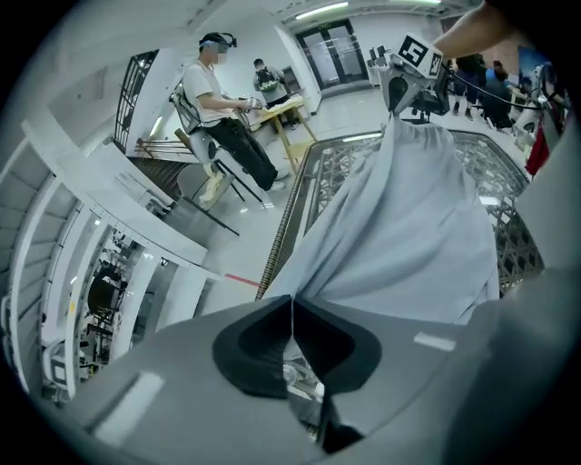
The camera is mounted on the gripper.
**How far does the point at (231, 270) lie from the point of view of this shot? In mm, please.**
1276 mm.

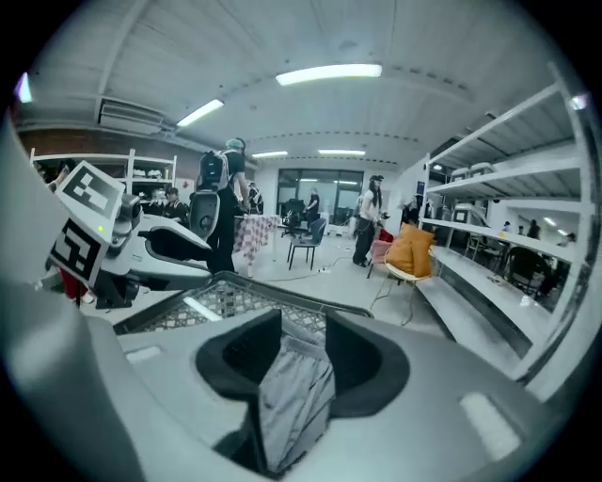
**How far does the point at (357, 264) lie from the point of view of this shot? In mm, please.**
2708 mm.

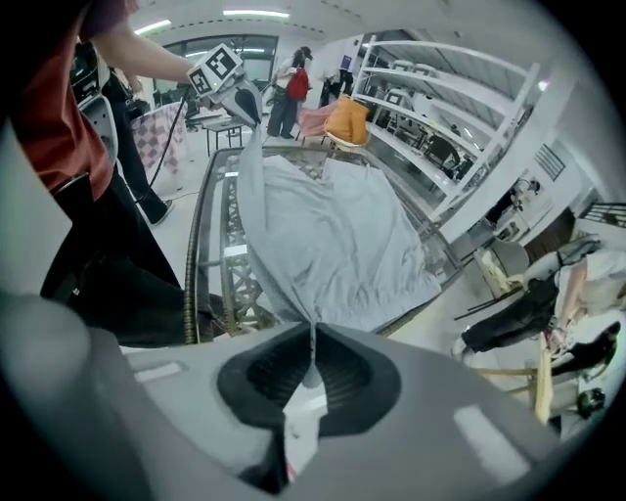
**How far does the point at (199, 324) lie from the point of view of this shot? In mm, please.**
159 mm.

